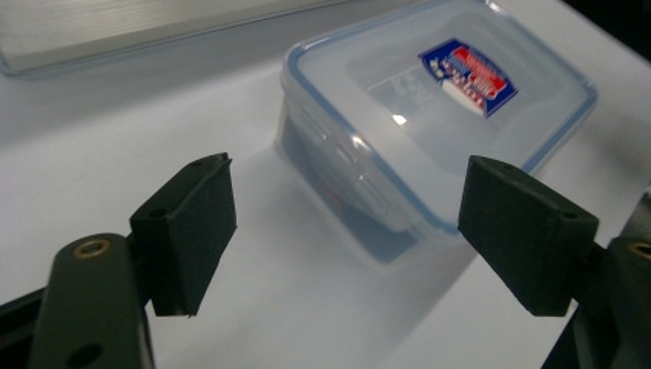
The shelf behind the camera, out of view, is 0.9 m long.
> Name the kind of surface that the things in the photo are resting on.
A plain white surface
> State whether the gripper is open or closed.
Open
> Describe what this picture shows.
Two dark gripper fingers are spread apart in front of a clear plastic container with a blue-edged lid and a red, white and blue label, with part of another rectangular item at the upper left.
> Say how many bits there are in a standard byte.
Eight
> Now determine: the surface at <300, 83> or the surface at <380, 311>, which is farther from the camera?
surface at <380, 311>
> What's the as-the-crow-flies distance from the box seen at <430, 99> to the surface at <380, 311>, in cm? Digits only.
11
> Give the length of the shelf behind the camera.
0.9 m
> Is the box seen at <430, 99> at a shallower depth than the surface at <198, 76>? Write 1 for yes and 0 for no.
1
